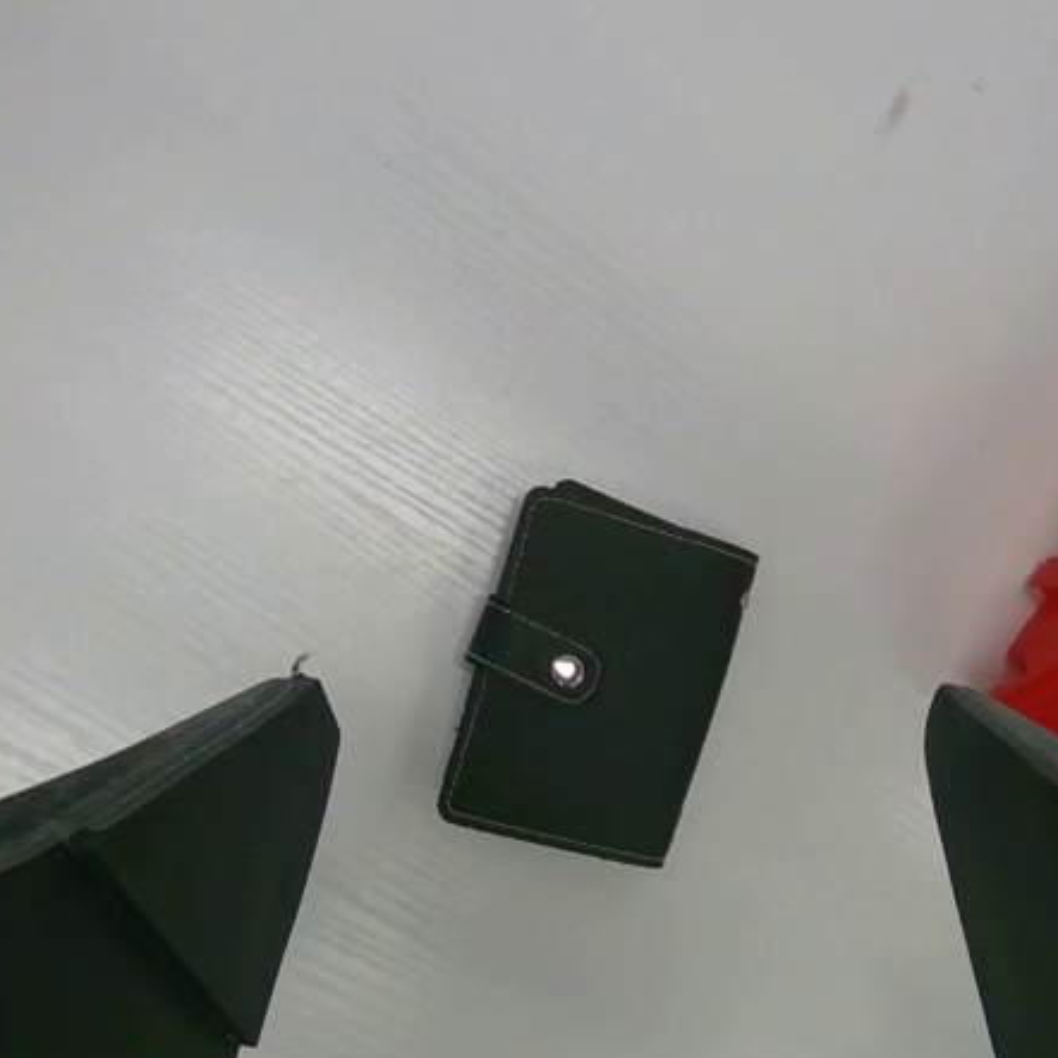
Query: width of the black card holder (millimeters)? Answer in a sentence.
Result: The real-world width of the black card holder is close to 79 millimeters.
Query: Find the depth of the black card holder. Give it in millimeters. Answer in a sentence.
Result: The scene depth at the black card holder is 322 millimeters.
